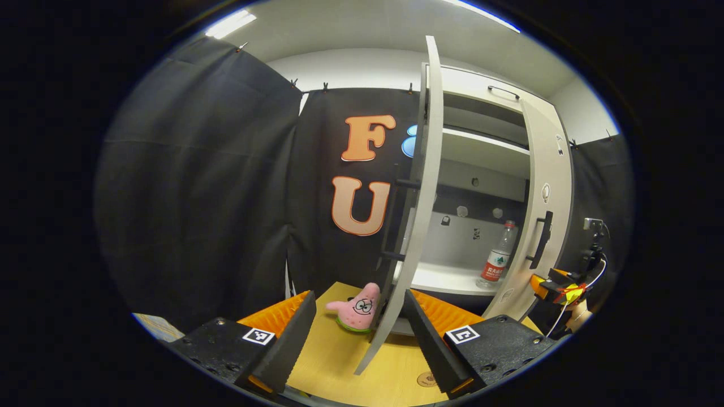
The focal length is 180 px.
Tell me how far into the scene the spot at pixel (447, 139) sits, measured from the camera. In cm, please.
About 45.3cm.
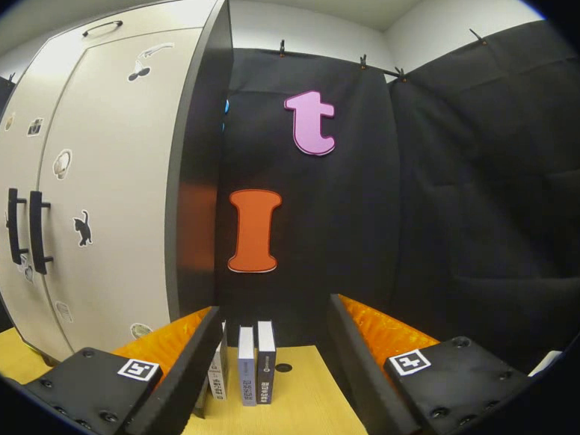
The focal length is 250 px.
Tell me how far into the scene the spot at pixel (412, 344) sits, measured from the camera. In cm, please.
About 8.1cm.
